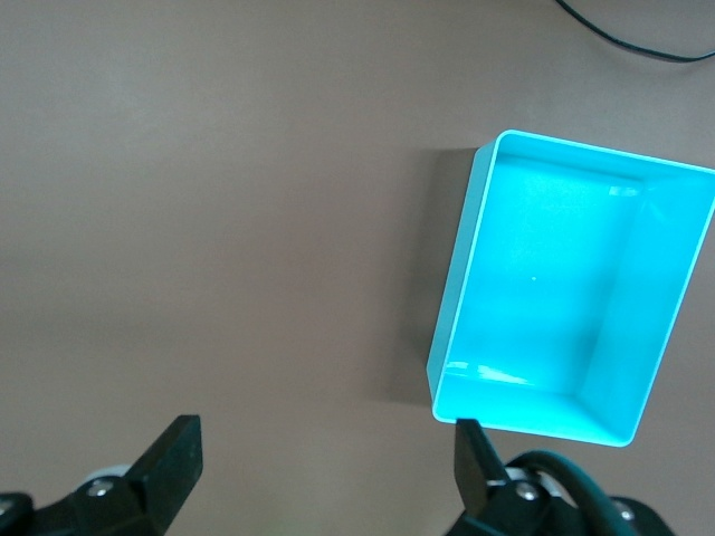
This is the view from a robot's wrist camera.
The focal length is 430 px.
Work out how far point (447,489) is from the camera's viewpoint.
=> Maybe 24.4 inches.
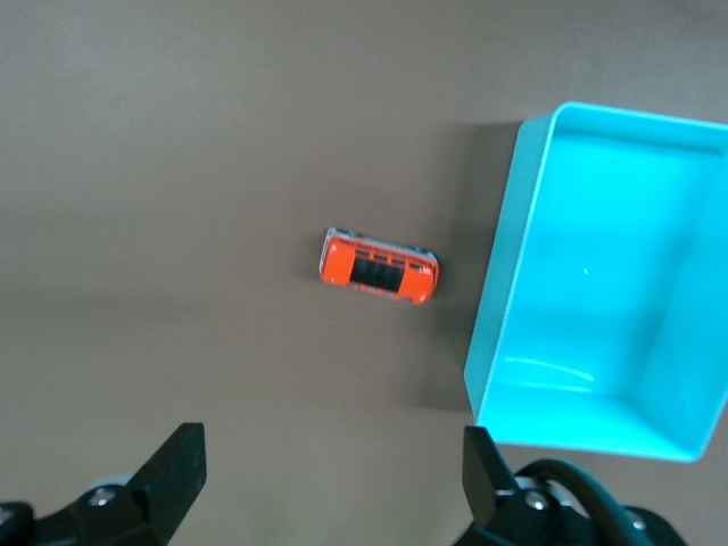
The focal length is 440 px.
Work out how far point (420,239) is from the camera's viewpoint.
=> Maybe 18.9 inches.
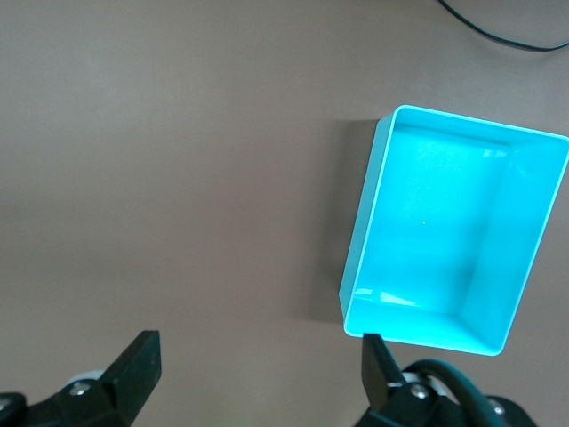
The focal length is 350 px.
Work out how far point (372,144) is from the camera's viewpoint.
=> Maybe 21.0 inches.
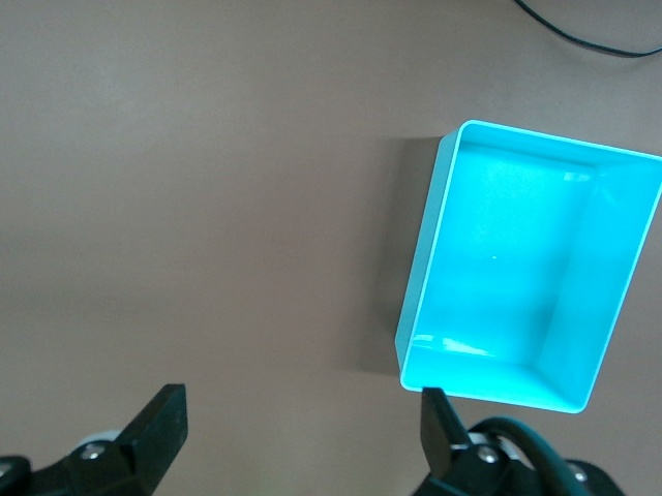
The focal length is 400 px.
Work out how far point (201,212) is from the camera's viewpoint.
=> Maybe 21.0 inches.
